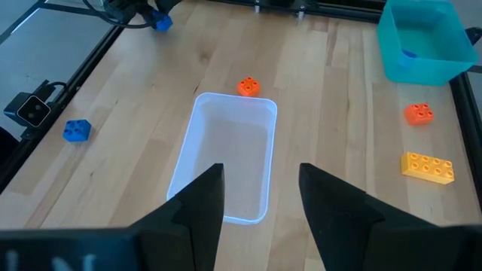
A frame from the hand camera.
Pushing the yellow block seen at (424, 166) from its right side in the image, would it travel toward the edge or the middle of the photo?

The middle.

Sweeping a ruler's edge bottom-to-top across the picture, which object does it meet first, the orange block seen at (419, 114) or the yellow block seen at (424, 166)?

The yellow block.

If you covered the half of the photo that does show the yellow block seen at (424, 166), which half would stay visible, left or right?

Left.

